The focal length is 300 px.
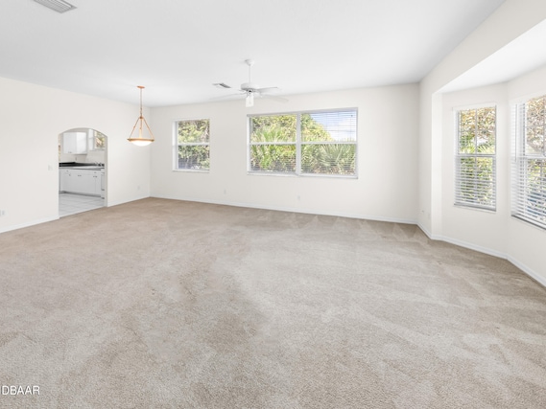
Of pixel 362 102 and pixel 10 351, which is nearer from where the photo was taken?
pixel 10 351

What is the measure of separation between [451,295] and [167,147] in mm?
7694

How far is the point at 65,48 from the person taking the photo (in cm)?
372

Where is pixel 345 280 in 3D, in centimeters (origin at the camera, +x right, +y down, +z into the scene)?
(78, 82, 319)

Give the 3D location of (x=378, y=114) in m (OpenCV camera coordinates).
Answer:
(2.11, -1.81, 5.95)

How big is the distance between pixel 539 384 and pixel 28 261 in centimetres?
498

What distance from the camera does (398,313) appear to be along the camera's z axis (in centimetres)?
250

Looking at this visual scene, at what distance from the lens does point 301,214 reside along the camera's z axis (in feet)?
22.1

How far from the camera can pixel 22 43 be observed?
3.56 meters

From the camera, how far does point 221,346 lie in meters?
2.05

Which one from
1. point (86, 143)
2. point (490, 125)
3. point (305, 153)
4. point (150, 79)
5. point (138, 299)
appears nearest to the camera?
point (138, 299)

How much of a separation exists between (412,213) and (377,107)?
7.26 ft

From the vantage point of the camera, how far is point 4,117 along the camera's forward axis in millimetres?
5048

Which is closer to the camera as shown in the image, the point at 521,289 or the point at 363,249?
the point at 521,289

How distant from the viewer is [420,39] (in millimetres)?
3540

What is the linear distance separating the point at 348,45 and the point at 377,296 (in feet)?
9.83

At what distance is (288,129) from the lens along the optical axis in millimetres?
6946

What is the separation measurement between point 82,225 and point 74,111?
2603 millimetres

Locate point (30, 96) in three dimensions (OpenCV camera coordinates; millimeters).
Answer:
(-4502, -2010, 5436)

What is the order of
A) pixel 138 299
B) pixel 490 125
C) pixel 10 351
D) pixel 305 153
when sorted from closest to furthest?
pixel 10 351 < pixel 138 299 < pixel 490 125 < pixel 305 153

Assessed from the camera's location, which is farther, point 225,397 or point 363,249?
point 363,249

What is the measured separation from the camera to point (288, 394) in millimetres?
1633

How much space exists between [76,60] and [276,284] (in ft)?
13.8
